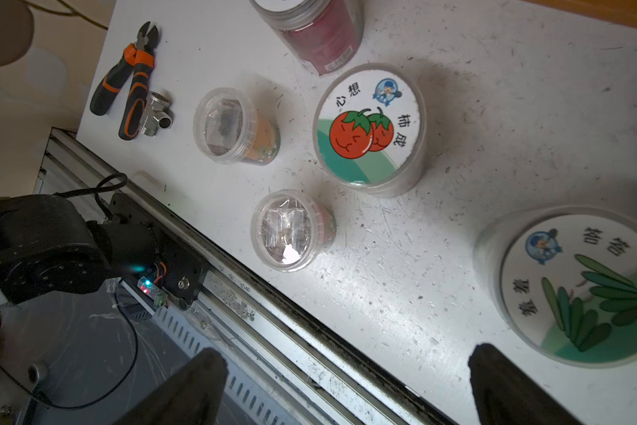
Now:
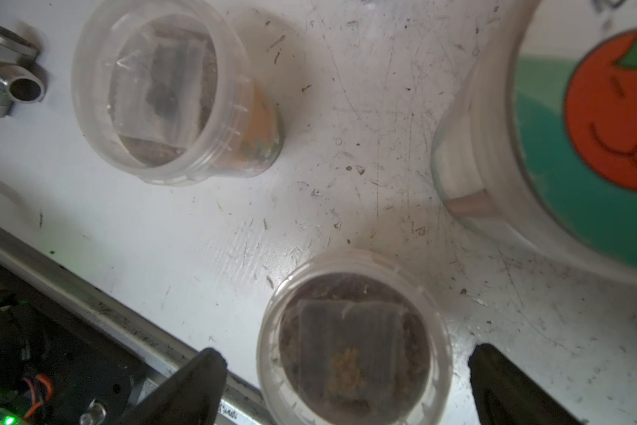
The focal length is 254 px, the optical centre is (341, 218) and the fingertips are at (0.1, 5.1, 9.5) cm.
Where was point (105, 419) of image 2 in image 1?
[189, 287]
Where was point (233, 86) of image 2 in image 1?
[249, 124]
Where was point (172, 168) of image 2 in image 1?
[225, 156]
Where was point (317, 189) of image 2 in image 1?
[294, 171]
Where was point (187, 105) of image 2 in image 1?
[232, 131]
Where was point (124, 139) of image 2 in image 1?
[209, 145]
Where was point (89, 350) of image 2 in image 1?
[183, 252]
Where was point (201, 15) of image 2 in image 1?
[239, 97]
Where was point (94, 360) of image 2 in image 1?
[185, 257]
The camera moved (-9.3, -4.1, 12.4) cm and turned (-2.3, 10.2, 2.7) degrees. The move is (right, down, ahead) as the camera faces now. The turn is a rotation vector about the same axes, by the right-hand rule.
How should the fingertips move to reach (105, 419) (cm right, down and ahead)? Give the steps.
Match in image 1: (189, 287)
Lens distortion: small
Corrected for the turn = (189, 287) rotated by (2.3, -10.2, -2.7) degrees = (126, 294)
Disparity in y = 294 - 419 = -125 px
Pixels from centre = 294 - 218 = 76 px
Depth = (focal length * move down - pixels from centre * move ahead) / disparity = (254 * (-4.1) - 76 * 12.4) / (-125) = (-1041.4 - 942.4) / (-125) = -1983.8 / (-125) = 15.9 cm
Right of the camera: about -14.9 cm
Down from the camera: about 11.8 cm
Offset = (right, down, depth) - fingertips = (-14.9, 11.8, 15.9) - (0.1, 5.1, 9.5) = (-15.0, 6.7, 6.4) cm
Is that point where the fingertips would close? no
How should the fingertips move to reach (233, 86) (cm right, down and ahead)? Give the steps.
Match in image 1: (249, 124)
Lens distortion: small
Corrected for the turn = (249, 124) rotated by (2.3, -10.2, -2.7) degrees = (186, 109)
Disparity in x = 186 - 233 = -47 px
Pixels from centre = 186 - 341 = -155 px
Depth = (focal length * move right - pixels from centre * move ahead) / disparity = (254 * (-9.3) - (-155) * 12.4) / (-47) = (-2362.2 - (-1922)) / (-47) = -440.2 / (-47) = 9.4 cm
Right of the camera: about -4.0 cm
Down from the camera: about -4.6 cm
Offset = (right, down, depth) - fingertips = (-4.0, -4.6, 9.4) - (0.1, 5.1, 9.5) = (-4.1, -9.7, -0.1) cm
Is that point where the fingertips would close? no
